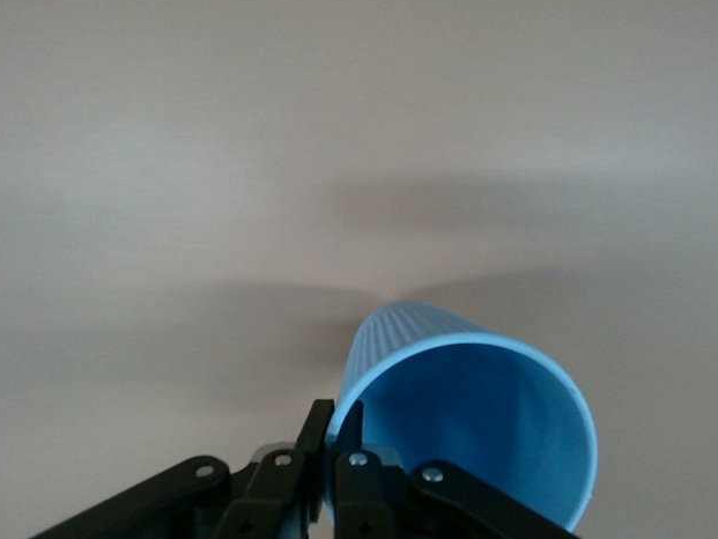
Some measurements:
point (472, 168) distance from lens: 0.258 metres.
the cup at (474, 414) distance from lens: 0.210 metres.
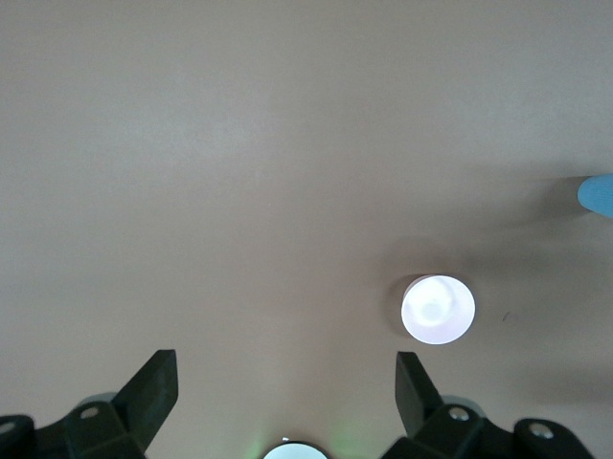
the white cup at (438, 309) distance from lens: 0.649 metres.
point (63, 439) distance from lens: 0.100 metres.
